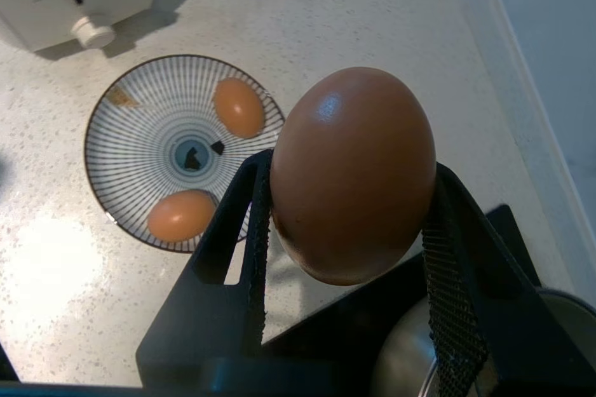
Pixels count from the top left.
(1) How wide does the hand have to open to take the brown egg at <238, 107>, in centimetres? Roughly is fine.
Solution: around 4 cm
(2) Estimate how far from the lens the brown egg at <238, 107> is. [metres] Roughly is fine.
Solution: around 0.36 m
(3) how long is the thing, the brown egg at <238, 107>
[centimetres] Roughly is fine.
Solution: around 6 cm
